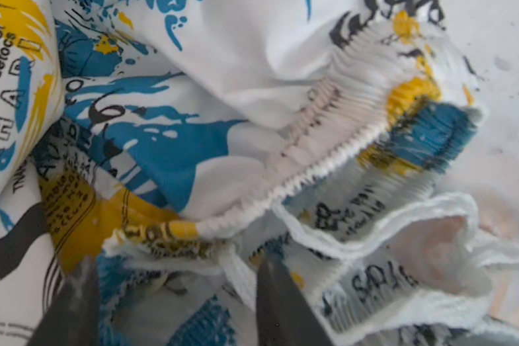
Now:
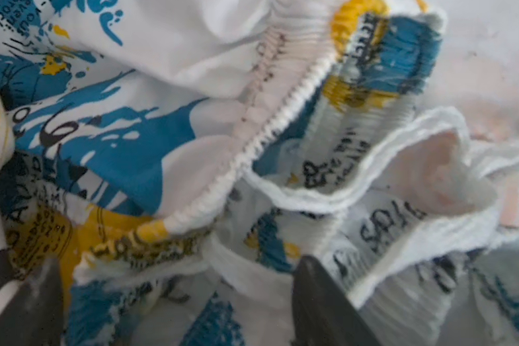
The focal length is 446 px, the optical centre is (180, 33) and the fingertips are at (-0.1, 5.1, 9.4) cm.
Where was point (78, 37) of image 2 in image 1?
[141, 30]
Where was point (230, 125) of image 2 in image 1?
[266, 154]
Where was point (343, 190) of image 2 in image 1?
[356, 242]
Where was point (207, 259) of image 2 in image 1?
[222, 266]
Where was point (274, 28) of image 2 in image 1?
[330, 80]
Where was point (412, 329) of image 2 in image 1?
out of view
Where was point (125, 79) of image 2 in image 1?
[174, 81]
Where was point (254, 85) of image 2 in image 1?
[298, 125]
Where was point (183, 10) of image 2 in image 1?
[246, 37]
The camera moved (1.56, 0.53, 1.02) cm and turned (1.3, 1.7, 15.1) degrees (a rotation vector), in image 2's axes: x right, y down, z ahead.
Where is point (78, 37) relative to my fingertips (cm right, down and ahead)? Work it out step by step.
Match in image 1: (141, 30)
Lens distortion: small
With the camera's turn undone = (141, 30) rotated by (-1.3, -1.7, -15.1) degrees = (130, 52)
Disparity in x = 130 − 78 = 52 px
Pixels from centre = 130 − 180 = -50 px
Depth = (focal length × move right − pixels from centre × move ahead) ÷ disparity = (446 × 1.56 − (-50) × 1.02) ÷ 52 = (695.76 − (-51)) ÷ 52 = 746.76 ÷ 52 = 14.4 cm
Right of the camera = (x − centre x) × depth ÷ focal length = (78 − 180) × 14.4 ÷ 446 = -3.3 cm
Down from the camera = (y − centre y) × depth ÷ focal length = (37 − 33) × 14.4 ÷ 446 = 0.1 cm
From the fingertips = (right, down, depth) − fingertips = (-3.3, 0.1, 14.4) − (-0.1, 5.1, 9.4) = (-3.2, -5.0, 5.0) cm
Between the fingers? no
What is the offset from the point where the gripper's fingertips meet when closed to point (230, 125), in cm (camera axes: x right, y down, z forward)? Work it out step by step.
Match in image 1: (266, 154)
Lens distortion: small
With the camera's turn undone = (266, 154) rotated by (-1.3, -1.7, -15.1) degrees = (283, 139)
Disparity in x = 283 − 230 = 53 px
Pixels from centre = 283 − 180 = 103 px
Depth = (focal length × move right − pixels from centre × move ahead) ÷ disparity = (446 × 1.56 − 103 × 1.02) ÷ 53 = (695.76 − 105.06) ÷ 53 = 590.7 ÷ 53 = 11.1 cm
Right of the camera = (x − centre x) × depth ÷ focal length = (230 − 180) × 11.1 ÷ 446 = 1.2 cm
Down from the camera = (y − centre y) × depth ÷ focal length = (125 − 33) × 11.1 ÷ 446 = 2.3 cm
From the fingertips = (right, down, depth) − fingertips = (1.2, 2.3, 11.1) − (-0.1, 5.1, 9.4) = (1.3, -2.8, 1.7) cm
Between the fingers? no
